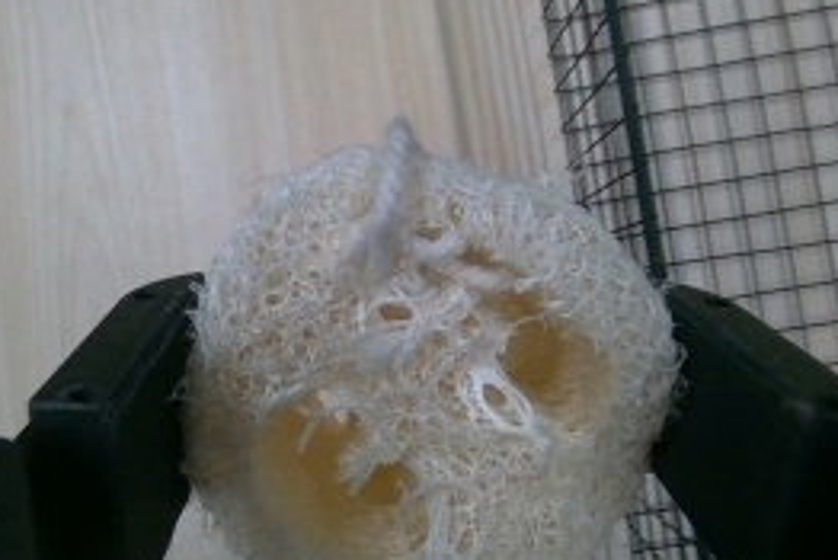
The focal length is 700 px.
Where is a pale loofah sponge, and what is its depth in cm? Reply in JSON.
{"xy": [433, 372], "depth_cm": 7.0}
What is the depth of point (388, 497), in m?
0.074
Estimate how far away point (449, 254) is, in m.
0.070
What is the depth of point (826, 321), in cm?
23.0
